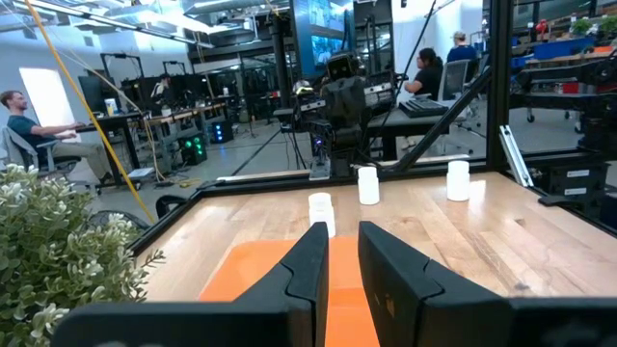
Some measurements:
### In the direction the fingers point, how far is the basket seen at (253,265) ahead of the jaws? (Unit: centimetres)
22.1

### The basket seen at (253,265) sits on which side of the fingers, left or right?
left

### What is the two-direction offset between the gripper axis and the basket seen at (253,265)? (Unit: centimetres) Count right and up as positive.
-8.1, -17.4

